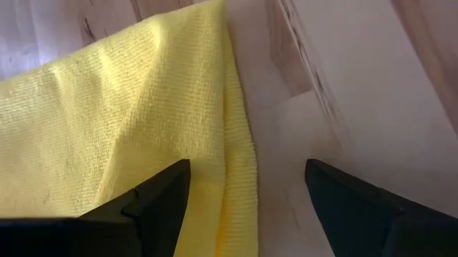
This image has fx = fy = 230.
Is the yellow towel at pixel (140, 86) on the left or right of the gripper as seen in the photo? left
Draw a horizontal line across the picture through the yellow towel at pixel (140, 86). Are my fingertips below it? yes
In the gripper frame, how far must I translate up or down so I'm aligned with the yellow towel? up: 36 mm
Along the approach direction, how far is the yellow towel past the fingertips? 22 mm
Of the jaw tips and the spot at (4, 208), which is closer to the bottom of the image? the spot at (4, 208)
